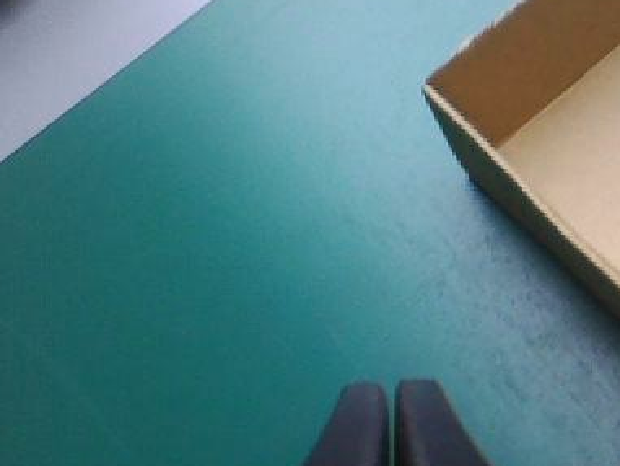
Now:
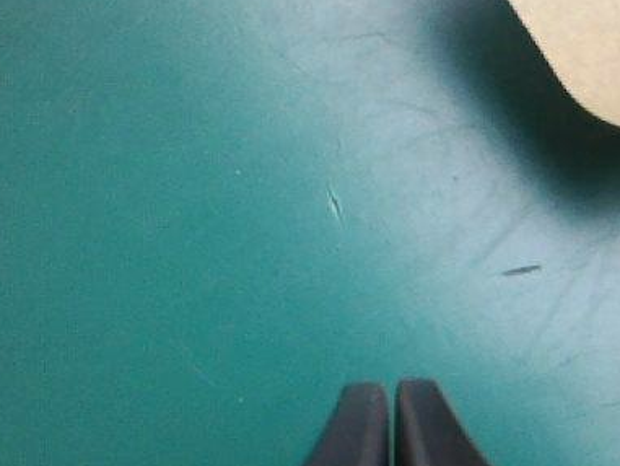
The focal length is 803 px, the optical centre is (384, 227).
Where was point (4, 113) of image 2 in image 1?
out of view
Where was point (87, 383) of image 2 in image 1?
out of view
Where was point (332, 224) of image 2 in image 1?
out of view
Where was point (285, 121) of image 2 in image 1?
out of view
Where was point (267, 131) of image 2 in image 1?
out of view
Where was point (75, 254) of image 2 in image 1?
out of view
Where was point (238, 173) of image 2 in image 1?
out of view
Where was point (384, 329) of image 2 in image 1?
out of view
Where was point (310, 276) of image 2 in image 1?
out of view
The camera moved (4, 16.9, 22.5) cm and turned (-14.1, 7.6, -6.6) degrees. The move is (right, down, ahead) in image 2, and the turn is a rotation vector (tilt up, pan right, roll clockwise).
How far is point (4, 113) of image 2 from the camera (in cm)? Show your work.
Match in image 1: out of view, so can't triangulate
Depth ~ 23.0 cm
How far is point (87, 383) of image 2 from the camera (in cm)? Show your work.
Match in image 1: out of view, so can't triangulate
Depth ~ 21.0 cm
